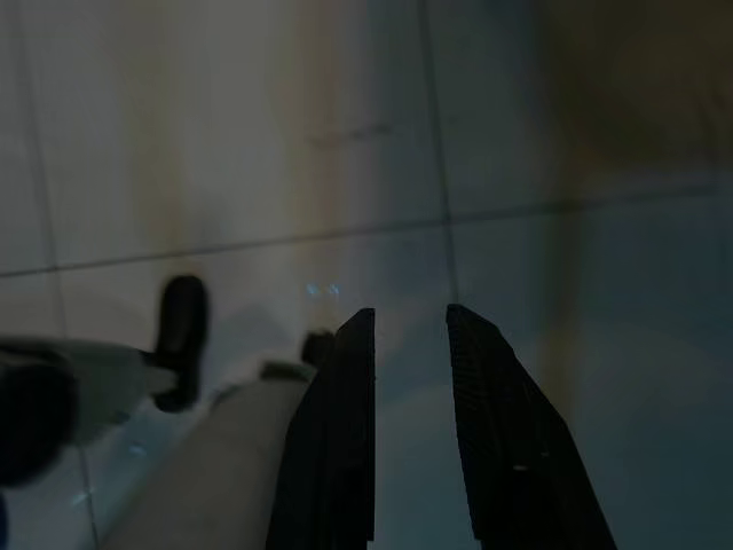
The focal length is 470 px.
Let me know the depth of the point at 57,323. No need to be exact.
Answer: Approximately 661 mm.
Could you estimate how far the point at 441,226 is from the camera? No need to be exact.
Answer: I'd estimate 674 mm.
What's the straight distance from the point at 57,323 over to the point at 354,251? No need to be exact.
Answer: Around 439 mm.
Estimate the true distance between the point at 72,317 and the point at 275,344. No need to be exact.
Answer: Looks like 295 mm.
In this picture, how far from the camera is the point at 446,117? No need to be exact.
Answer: I'd say 678 mm.
